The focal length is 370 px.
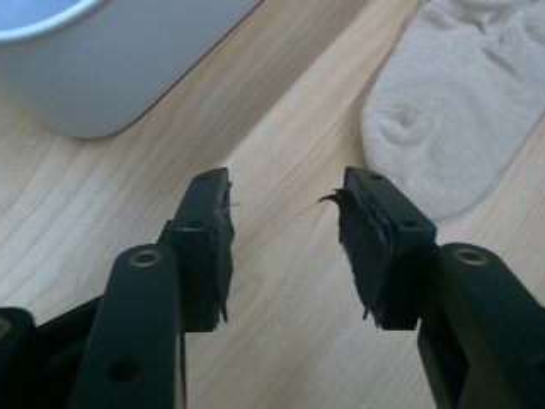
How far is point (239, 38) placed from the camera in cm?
19.6

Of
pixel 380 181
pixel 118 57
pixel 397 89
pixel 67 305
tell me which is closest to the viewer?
pixel 380 181

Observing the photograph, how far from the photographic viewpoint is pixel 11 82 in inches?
4.68

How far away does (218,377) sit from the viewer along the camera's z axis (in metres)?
0.154

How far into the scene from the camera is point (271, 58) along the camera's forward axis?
0.195 m

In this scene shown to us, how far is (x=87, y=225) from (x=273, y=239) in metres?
0.084

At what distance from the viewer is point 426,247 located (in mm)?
78

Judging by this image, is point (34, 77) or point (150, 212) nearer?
point (34, 77)

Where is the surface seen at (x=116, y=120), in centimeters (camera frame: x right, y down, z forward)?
(-7.0, -3.8, 16.2)

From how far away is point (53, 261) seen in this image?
0.159 metres

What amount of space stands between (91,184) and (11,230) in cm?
3.9

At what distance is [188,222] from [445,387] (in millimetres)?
59

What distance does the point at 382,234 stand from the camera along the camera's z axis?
3.29 inches

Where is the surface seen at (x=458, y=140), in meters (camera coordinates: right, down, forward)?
(0.096, -0.033, 0.193)

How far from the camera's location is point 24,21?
184 millimetres

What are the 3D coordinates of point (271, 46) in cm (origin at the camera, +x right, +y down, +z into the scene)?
(-0.1, -8.4, 19.7)

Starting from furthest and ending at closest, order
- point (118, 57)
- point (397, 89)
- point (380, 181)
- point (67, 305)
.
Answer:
point (397, 89)
point (67, 305)
point (118, 57)
point (380, 181)

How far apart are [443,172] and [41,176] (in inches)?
7.66

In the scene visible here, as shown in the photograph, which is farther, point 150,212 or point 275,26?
point 275,26

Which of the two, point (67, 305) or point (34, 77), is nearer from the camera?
point (34, 77)

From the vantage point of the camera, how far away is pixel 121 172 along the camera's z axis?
0.172m

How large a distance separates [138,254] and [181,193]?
0.098m

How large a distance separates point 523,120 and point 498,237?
6.8 centimetres
